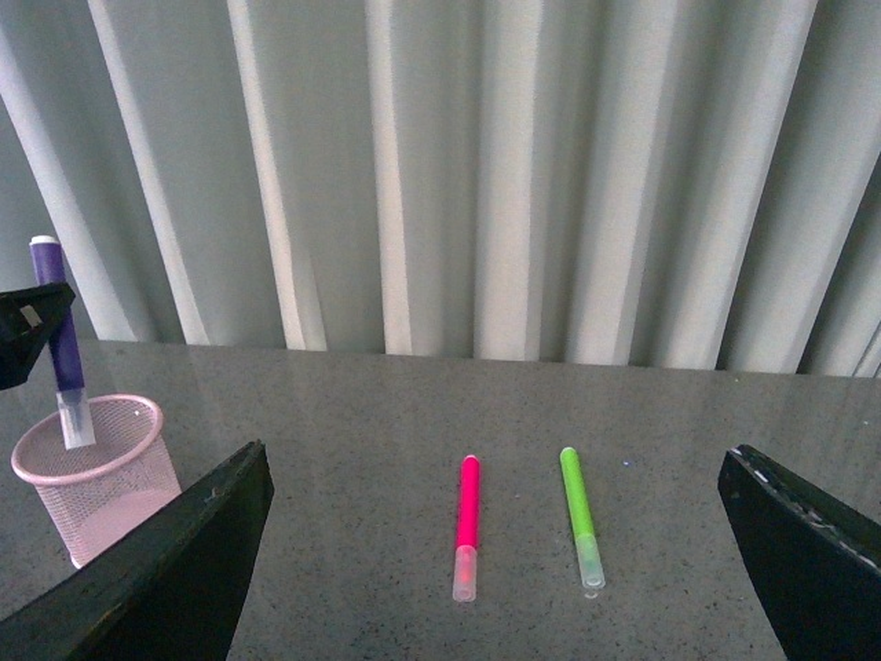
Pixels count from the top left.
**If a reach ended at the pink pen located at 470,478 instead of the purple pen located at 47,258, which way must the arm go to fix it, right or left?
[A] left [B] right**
[A] left

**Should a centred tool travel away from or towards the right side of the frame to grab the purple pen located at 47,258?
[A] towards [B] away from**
[B] away from

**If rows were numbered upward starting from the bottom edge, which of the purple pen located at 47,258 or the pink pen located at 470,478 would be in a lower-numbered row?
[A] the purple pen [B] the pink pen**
[B] the pink pen

